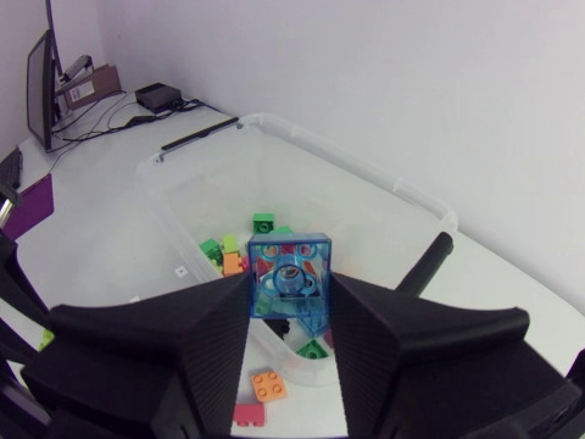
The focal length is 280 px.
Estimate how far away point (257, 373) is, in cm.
26.9
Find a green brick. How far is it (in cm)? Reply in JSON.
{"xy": [262, 218], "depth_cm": 40.8}
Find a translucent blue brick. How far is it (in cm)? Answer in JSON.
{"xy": [289, 256], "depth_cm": 10.2}
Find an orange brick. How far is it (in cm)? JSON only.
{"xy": [265, 382], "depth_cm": 24.5}
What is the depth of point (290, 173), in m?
0.352
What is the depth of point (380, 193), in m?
0.261
